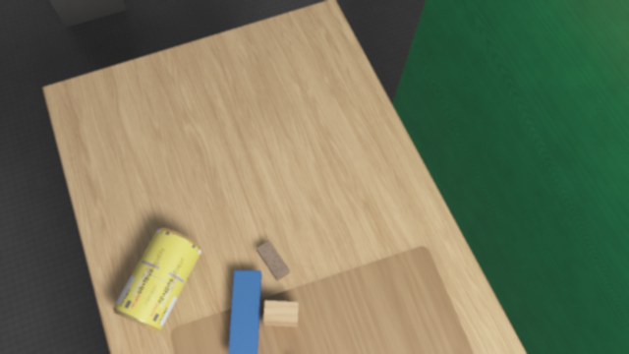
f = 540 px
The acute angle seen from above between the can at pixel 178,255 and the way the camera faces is 18 deg.
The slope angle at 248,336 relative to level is 0 deg.
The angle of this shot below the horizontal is 66 deg.
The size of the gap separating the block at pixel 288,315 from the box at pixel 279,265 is 3.4 centimeters.
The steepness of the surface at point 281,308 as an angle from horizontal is 0 deg.
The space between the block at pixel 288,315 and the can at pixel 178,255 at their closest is 10.9 centimeters.
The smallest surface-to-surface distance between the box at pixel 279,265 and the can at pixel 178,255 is 7.5 centimeters.
